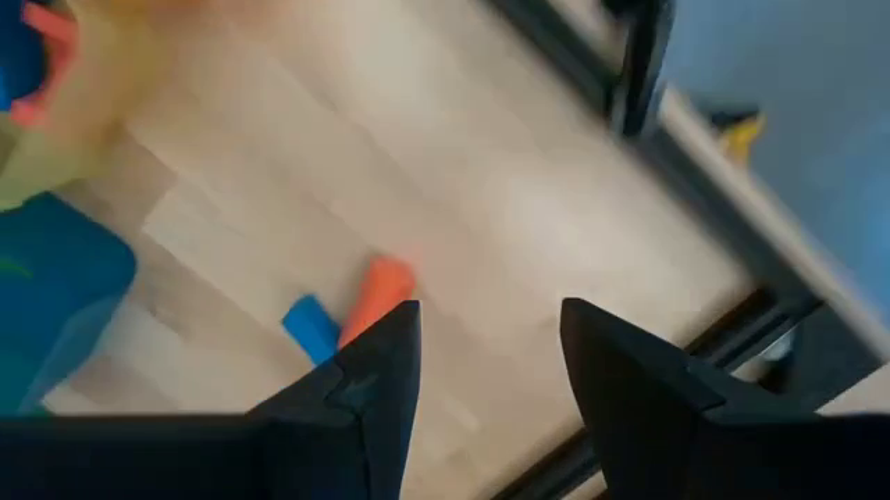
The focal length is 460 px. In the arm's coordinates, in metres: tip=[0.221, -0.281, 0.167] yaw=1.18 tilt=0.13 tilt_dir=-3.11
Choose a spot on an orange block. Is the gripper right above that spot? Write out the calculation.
Orange block: pixel (383, 290)
Where the gripper would land: (478, 215)
Error right in the picture: about -0.054 m
Error up in the picture: about -0.042 m
Picture right, in the arm's axes = (cos(yaw), sin(yaw)) = (cos(1.18), sin(1.18)) = (0.381, 0.925)
Picture up, in the arm's axes = (-sin(yaw), cos(yaw)) = (-0.925, 0.381)
Move = error right * picture right + error up * picture up = -0.054 * (0.381, 0.925) + (-0.042) * (-0.925, 0.381) = (0.018, -0.066) m
New position = tip + move = (0.221, -0.281) + (0.018, -0.066) = (0.239, -0.347) m
Distance to move = sqrt(0.018^2 + (-0.066)^2) = 0.068 m
Lined up (within 0.02 m)? 0.068 >= 0.02, so no
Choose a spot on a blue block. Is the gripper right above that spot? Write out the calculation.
Blue block: pixel (309, 322)
Where the gripper would land: (478, 215)
Error right in the picture: about -0.102 m
Error up in the picture: about -0.065 m
Picture right, in the arm's axes = (cos(yaw), sin(yaw)) = (cos(1.18), sin(1.18)) = (0.381, 0.925)
Picture up, in the arm's axes = (-sin(yaw), cos(yaw)) = (-0.925, 0.381)
Move = error right * picture right + error up * picture up = -0.102 * (0.381, 0.925) + (-0.065) * (-0.925, 0.381) = (0.021, -0.119) m
New position = tip + move = (0.221, -0.281) + (0.021, -0.119) = (0.242, -0.400) m
Distance to move = sqrt(0.021^2 + (-0.119)^2) = 0.121 m
Lined up (within 0.02 m)? 0.121 >= 0.02, so no
